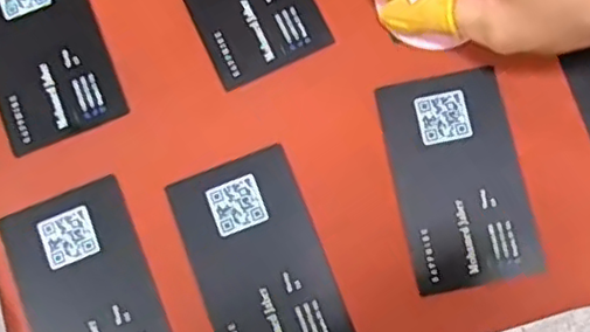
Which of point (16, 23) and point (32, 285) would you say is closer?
point (32, 285)

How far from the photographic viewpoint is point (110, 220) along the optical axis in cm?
30.0

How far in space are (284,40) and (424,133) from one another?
7.1 centimetres

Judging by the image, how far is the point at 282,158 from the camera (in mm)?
300

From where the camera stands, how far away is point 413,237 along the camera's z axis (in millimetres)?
284

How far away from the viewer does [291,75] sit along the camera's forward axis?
1.011ft

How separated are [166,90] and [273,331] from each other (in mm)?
109

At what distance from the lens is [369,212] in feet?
0.95

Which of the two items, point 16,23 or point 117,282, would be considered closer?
point 117,282

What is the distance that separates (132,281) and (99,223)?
27 millimetres

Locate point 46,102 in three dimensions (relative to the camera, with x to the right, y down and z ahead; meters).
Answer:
(-0.102, -0.026, 0.316)

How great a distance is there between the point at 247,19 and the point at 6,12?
0.10m

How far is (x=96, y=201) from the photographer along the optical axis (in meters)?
0.30

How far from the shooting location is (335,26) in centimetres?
31.1

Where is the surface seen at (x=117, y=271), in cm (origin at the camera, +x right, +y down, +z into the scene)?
(-6.9, 4.2, 29.5)

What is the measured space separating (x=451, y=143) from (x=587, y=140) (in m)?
0.05

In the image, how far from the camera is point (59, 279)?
0.29 meters

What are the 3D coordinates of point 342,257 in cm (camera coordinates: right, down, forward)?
(1.9, 3.6, 28.6)

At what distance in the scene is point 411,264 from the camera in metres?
0.28

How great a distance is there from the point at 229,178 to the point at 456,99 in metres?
0.10
